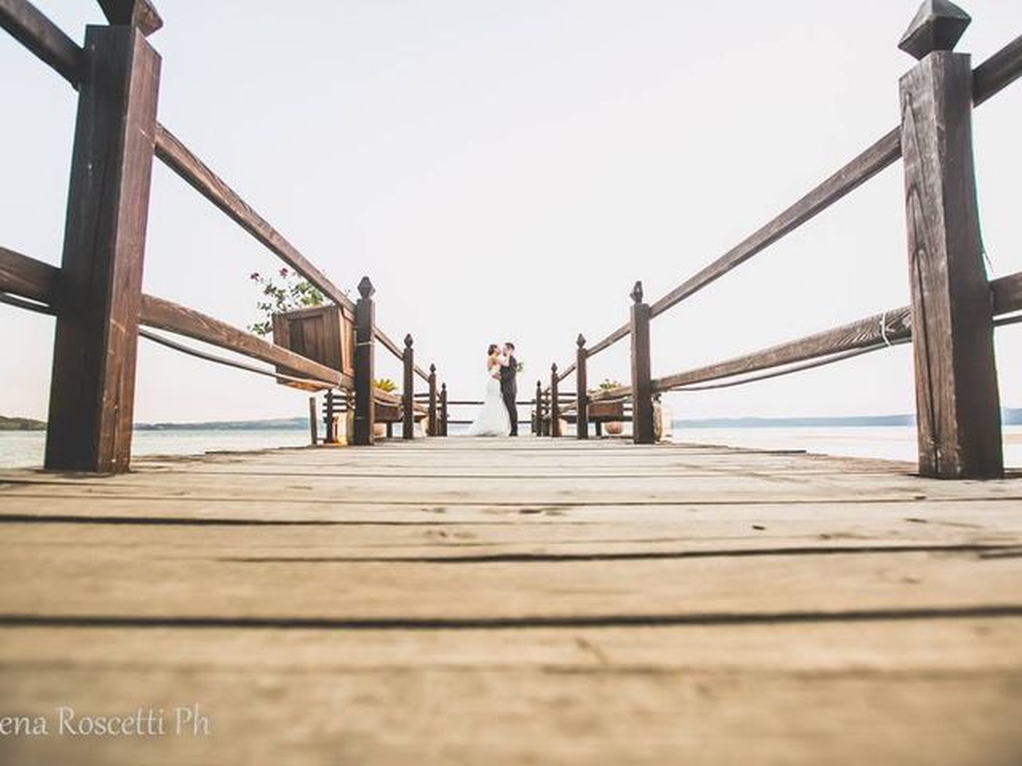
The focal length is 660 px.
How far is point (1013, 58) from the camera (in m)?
2.39
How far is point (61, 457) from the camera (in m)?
2.36
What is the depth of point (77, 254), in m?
2.39
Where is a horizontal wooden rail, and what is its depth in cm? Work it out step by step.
Location: (232, 339)
Edge pixels: (142, 305), (353, 383)
Size in pixels = √((353 - 142)² + (383 - 305)²) = 225 px
Physical size ≈ 97.1 cm
Distance = focal length × physical size / size in pixels = 660 × 97.1 / 225 = 284.8 cm
